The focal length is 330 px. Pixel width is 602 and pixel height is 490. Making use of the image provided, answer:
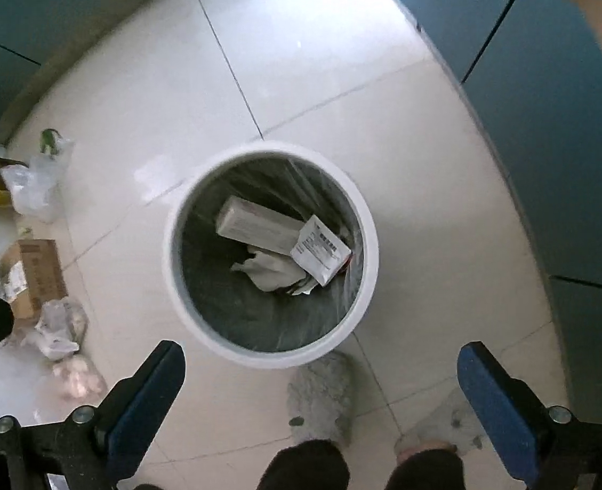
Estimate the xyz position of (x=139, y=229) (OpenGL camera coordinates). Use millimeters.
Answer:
(-344, 33, -645)

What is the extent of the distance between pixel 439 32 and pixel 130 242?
72.6 cm

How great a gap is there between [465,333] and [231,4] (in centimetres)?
85.7

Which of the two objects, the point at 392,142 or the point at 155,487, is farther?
the point at 155,487

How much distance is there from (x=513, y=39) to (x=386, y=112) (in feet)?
0.964

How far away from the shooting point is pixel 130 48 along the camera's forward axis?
656 millimetres

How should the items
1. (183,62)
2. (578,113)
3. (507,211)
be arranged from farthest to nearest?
(183,62) > (507,211) > (578,113)

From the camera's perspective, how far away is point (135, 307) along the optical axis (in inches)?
25.67

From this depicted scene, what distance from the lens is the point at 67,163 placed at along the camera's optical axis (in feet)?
2.293

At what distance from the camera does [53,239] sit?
71.0 cm

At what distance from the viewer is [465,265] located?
1.732 feet

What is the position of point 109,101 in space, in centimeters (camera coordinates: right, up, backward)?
(-48.3, 35.7, -66.7)

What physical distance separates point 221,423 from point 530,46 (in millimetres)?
815

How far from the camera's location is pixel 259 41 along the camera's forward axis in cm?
58.8

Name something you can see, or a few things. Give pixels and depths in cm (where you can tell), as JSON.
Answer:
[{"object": "printed packet", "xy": [321, 251]}, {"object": "white carton", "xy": [259, 225], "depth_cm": 40.9}]

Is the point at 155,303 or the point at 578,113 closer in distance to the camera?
the point at 578,113

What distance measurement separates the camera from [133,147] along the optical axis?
0.649 meters

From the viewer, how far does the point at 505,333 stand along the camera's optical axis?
1.698 feet
